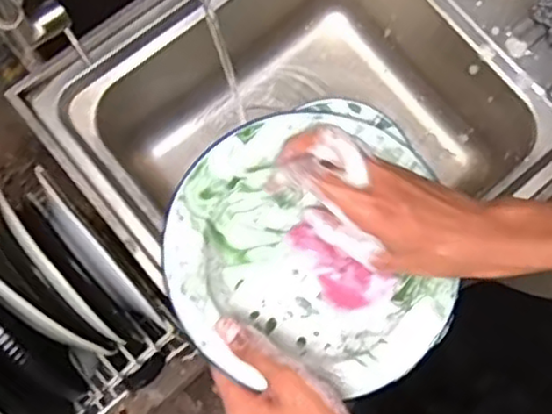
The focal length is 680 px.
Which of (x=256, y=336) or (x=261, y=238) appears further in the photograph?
(x=261, y=238)

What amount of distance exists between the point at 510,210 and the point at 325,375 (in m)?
0.169

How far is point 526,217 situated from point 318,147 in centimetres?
14.3

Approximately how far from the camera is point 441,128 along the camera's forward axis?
928 millimetres

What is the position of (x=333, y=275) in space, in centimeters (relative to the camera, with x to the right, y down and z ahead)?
(4.2, 5.0, 49.5)

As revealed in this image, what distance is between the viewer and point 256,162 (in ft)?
1.736

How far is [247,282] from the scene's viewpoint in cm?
51.6

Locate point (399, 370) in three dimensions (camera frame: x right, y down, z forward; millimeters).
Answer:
(87, 115, 473)

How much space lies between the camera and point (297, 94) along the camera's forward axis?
3.152ft

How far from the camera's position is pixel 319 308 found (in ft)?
1.680

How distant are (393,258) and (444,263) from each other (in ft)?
0.110

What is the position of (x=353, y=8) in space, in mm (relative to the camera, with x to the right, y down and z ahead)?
(108, -278, 960)

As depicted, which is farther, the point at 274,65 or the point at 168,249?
the point at 274,65

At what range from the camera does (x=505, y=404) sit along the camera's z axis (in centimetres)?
54.2

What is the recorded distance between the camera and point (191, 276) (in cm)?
49.0

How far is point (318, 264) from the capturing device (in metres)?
0.497

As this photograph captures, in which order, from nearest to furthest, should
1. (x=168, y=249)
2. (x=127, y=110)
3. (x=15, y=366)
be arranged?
(x=168, y=249) < (x=15, y=366) < (x=127, y=110)

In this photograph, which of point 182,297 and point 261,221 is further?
point 261,221

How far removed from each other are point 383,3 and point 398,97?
0.416ft

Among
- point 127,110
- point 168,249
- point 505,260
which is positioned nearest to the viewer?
point 505,260

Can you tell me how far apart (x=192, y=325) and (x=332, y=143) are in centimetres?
15.9

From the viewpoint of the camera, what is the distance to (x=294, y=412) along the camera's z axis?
0.437 meters

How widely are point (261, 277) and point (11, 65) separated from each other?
0.481 meters
